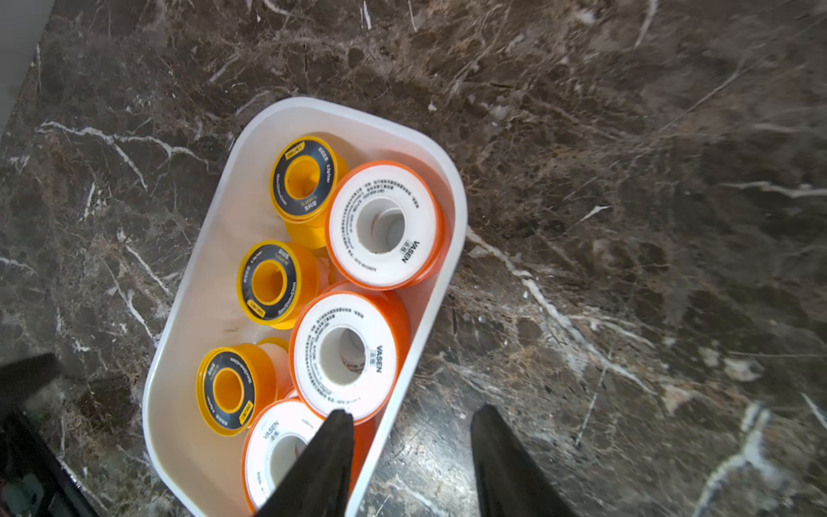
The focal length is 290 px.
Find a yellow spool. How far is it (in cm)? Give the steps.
Location: (282, 277)
Edge pixels: (248, 316), (304, 247)
Size in pixels = √((304 − 248)² + (316 − 247)²) = 89 px
Real size ≈ 6.1 cm
Distance = focal length × real size / size in pixels = 290 × 6.1 / 89 = 19.9 cm
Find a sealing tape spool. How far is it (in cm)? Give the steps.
Location: (386, 218)
Edge pixels: (327, 215), (442, 237)
Size in pixels = √((442 − 327)² + (237 − 215)²) = 117 px
Real size ≈ 7.4 cm
Distance = focal length × real size / size in pixels = 290 × 7.4 / 117 = 18.3 cm
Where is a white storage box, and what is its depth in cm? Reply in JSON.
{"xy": [196, 458], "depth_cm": 19.1}
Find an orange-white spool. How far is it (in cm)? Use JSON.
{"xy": [328, 345], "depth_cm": 18.4}
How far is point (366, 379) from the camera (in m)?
0.166
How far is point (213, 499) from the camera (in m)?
0.174
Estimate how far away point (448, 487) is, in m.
0.198
